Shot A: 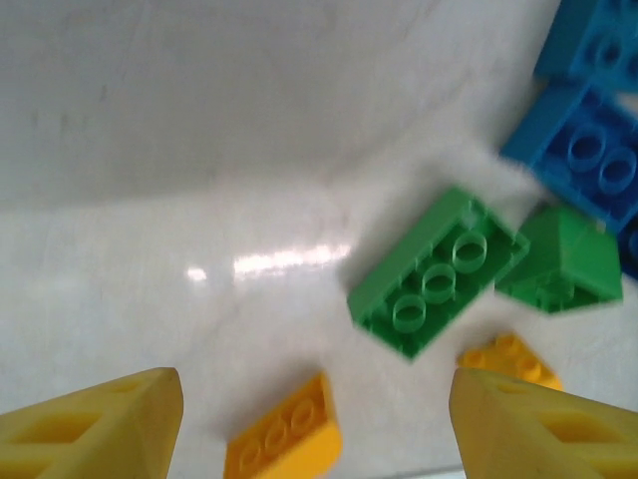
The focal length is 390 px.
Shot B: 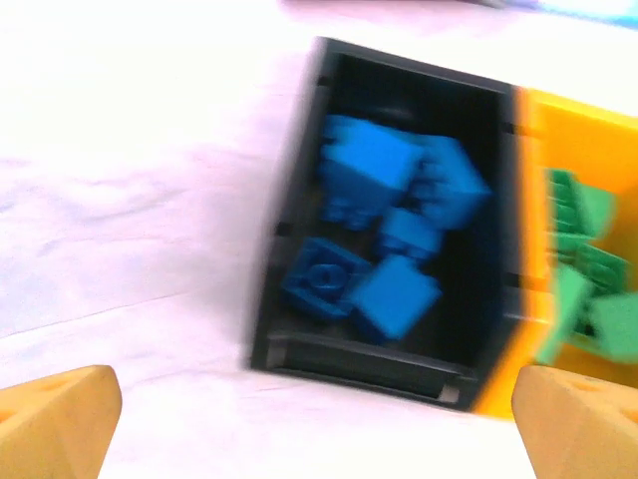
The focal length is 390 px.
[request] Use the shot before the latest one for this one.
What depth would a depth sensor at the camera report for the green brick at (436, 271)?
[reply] ~14.6 cm.
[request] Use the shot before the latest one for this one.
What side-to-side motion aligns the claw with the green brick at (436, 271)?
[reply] Right: 4.5 cm.
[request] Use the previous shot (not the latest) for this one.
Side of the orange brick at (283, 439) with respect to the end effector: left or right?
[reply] Left.
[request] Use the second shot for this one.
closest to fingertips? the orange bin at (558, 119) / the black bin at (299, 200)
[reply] The black bin.
